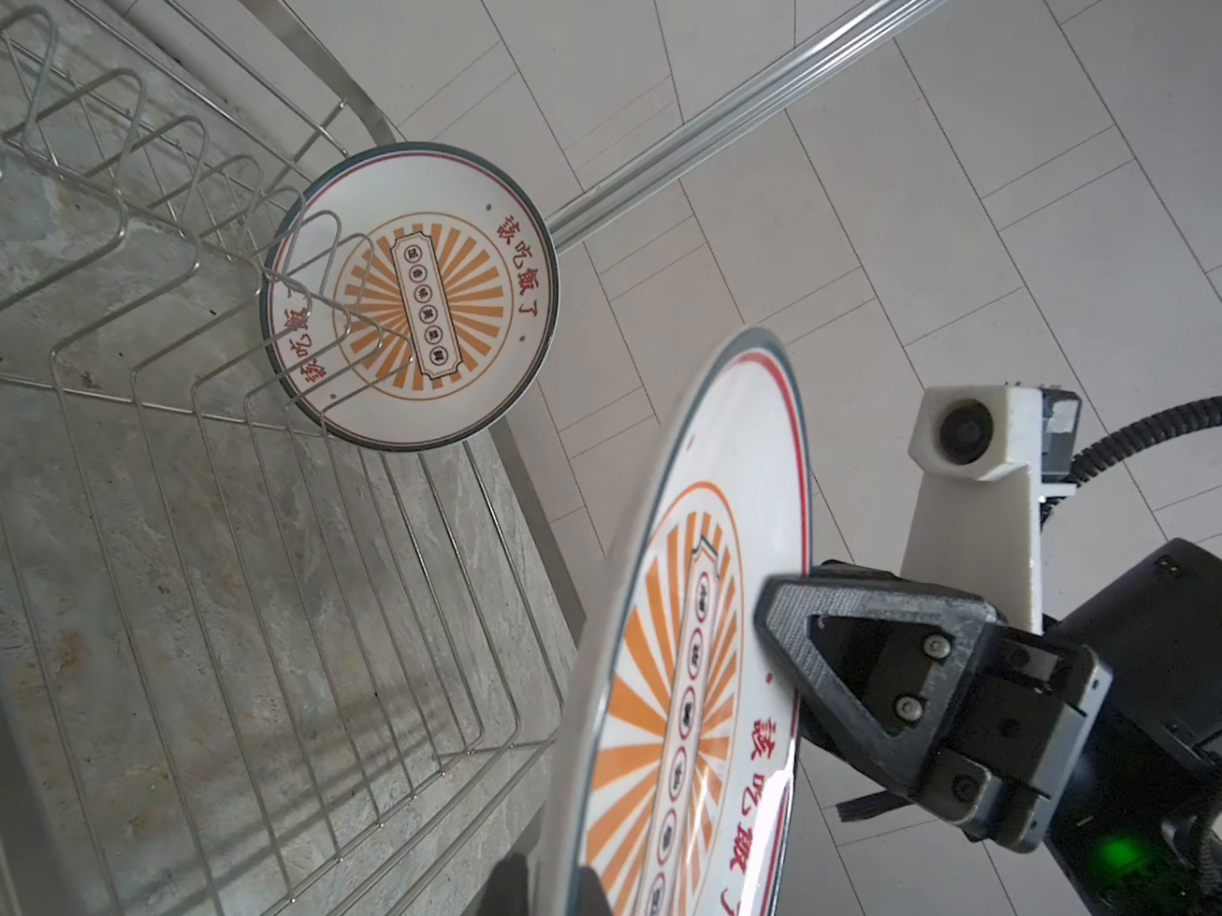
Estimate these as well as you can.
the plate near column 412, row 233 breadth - 179 millimeters
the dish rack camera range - 270 millimeters
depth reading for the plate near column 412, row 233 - 392 millimeters
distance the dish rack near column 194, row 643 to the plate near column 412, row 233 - 260 millimeters
